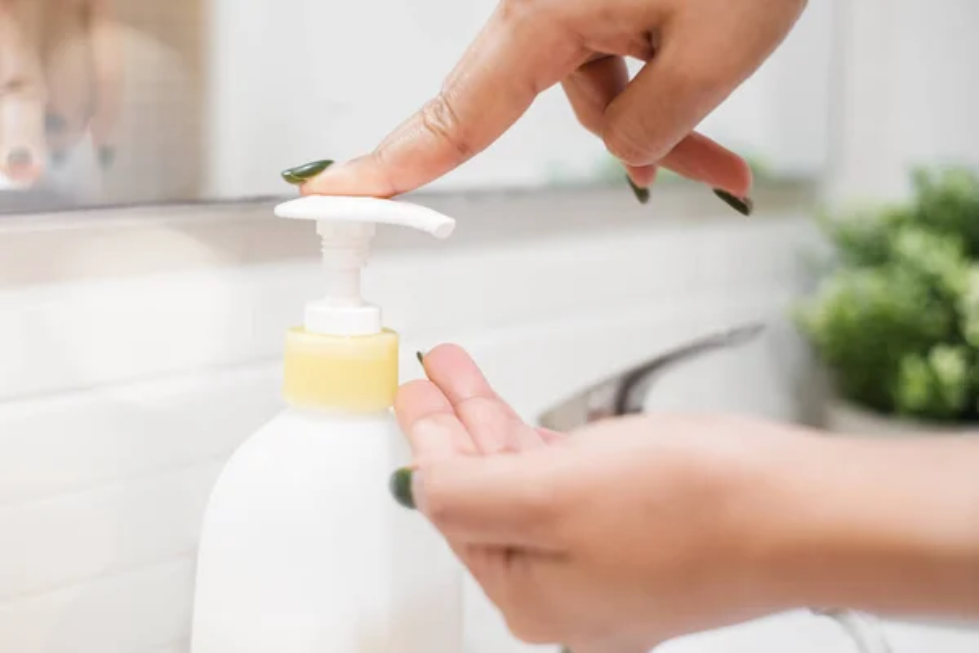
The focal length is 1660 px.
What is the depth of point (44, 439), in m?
0.505
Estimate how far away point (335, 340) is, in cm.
46.5
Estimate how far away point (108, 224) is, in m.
0.512
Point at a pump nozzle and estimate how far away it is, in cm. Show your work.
Location: (353, 253)
Opposite edges: (320, 332), (376, 198)
Size in pixels = sqrt((376 - 320)^2 + (332 - 198)^2) = 145 px
Actual size: about 4.1 cm
Distance = focal length * actual size / size in pixels = 1660 * 4.1 / 145 = 46.9 cm
